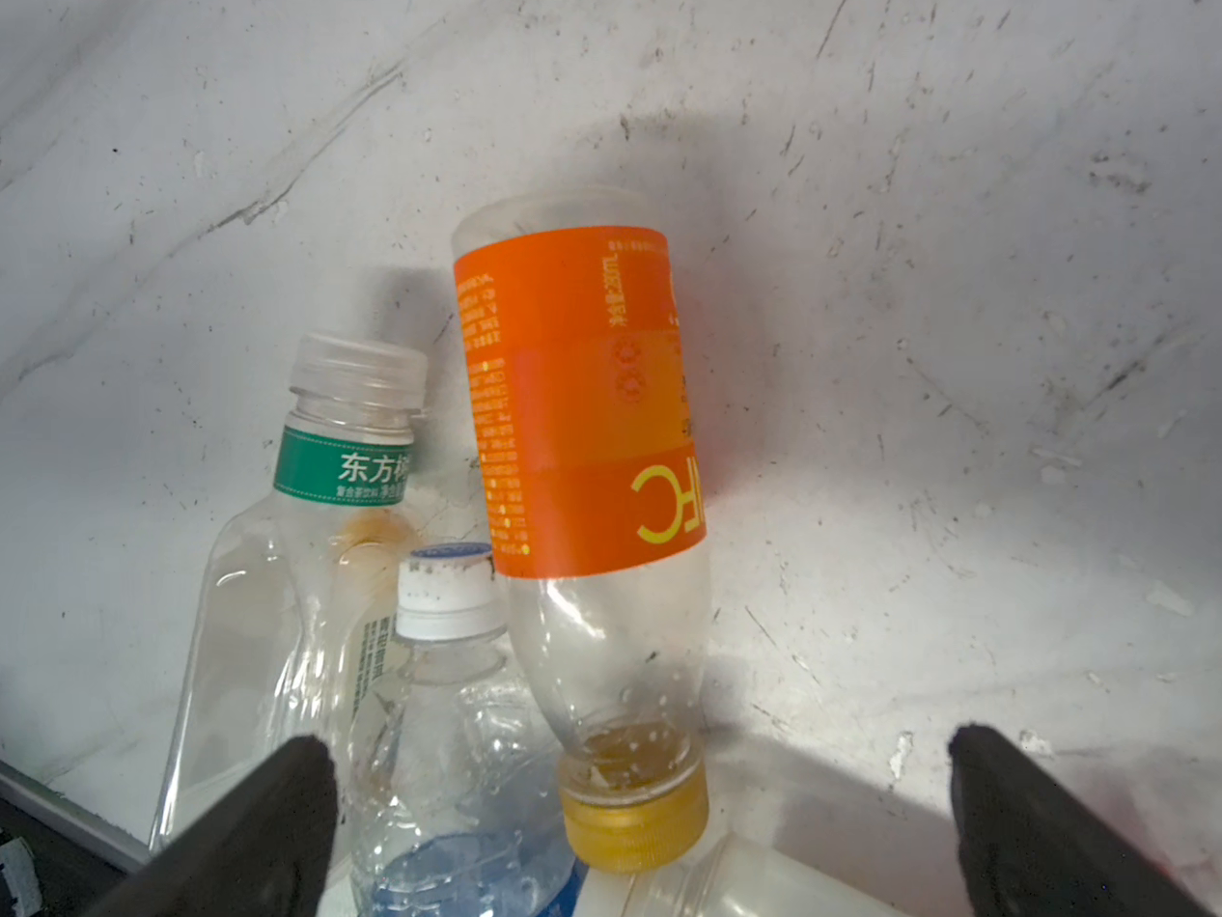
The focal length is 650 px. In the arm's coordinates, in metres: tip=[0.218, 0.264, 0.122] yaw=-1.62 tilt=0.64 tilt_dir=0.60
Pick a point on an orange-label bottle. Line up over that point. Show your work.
Orange-label bottle: pixel (564, 295)
Spot straight below the gripper: (773, 587)
Error right in the image: about -0.036 m
Error up in the image: about 0.073 m
Image right, in the arm's axes = (cos(yaw), sin(yaw)) = (cos(-1.62), sin(-1.62)) = (-0.049, -0.999)
Image up, in the arm's axes = (-sin(yaw), cos(yaw)) = (0.999, -0.049)
Move = error right * image right + error up * image up = -0.036 * (-0.049, -0.999) + 0.073 * (0.999, -0.049) = (0.075, 0.032) m
Goal = tip + move = (0.218, 0.264) + (0.075, 0.032) = (0.293, 0.296) m
Length of the move = sqrt(0.075^2 + 0.032^2) = 0.082 m
Already lined up (within 0.02 m)? 0.082 >= 0.02, so no
